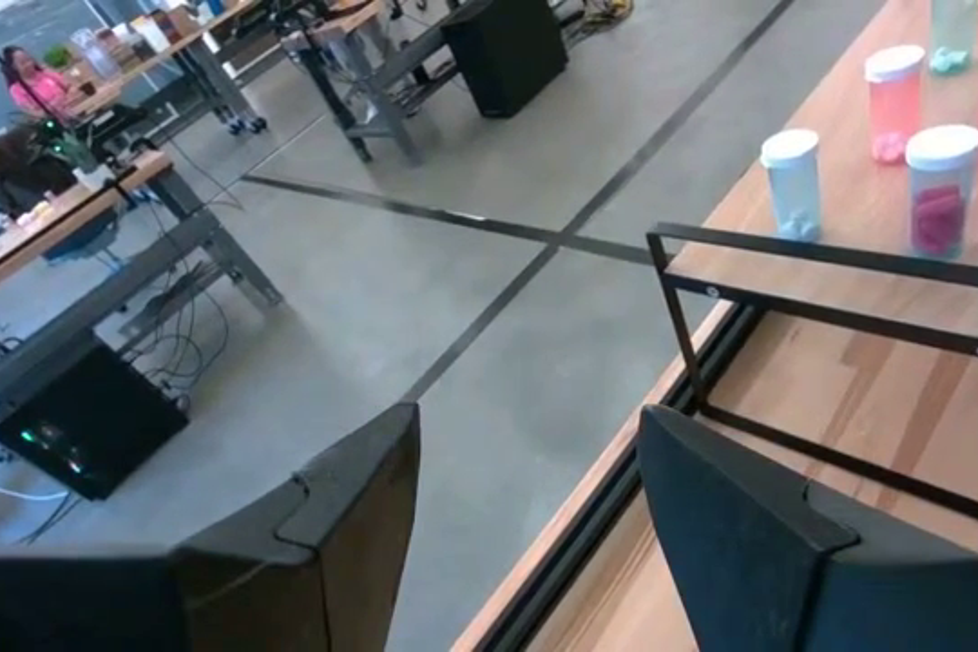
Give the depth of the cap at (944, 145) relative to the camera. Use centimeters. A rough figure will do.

Approximately 25 cm.

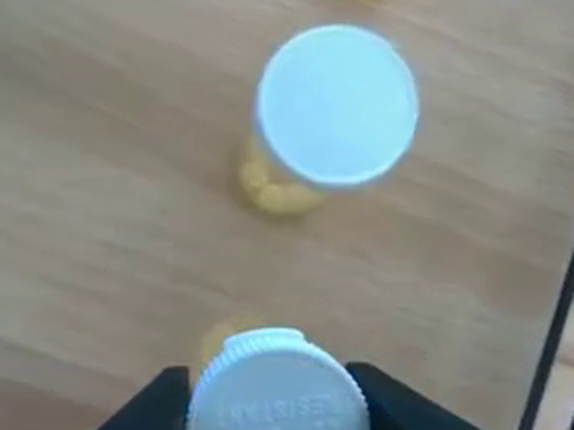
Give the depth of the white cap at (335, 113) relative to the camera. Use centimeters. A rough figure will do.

Approximately 10 cm.

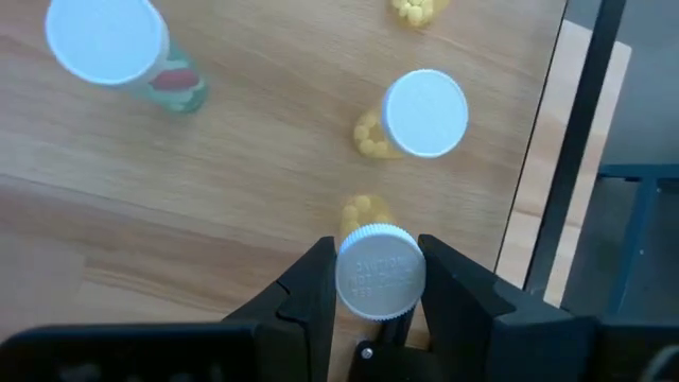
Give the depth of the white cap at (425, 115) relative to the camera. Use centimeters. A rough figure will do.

Approximately 10 cm.

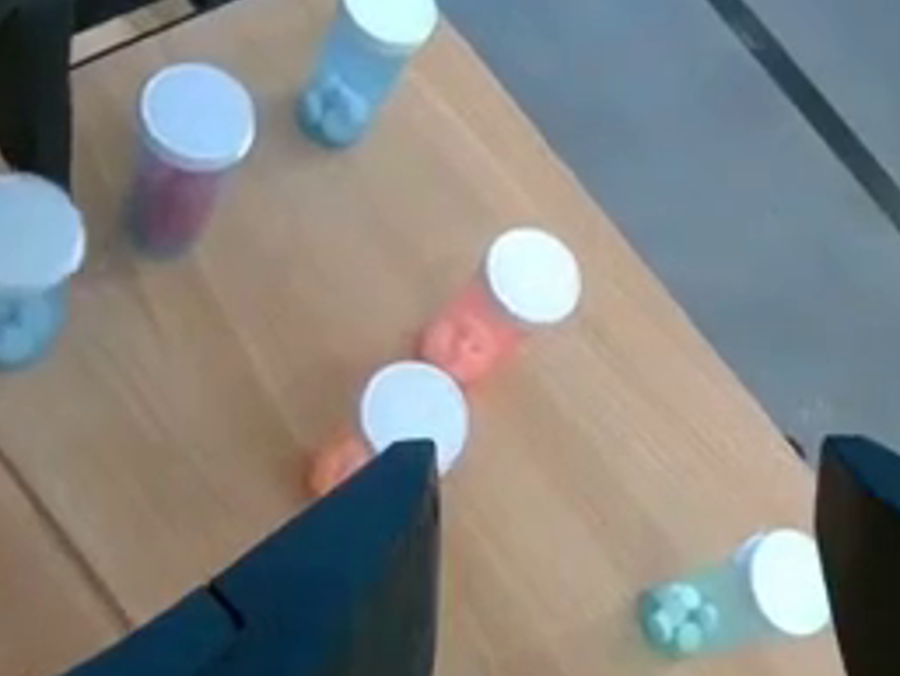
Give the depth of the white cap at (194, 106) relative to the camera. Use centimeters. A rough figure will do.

Approximately 27 cm.

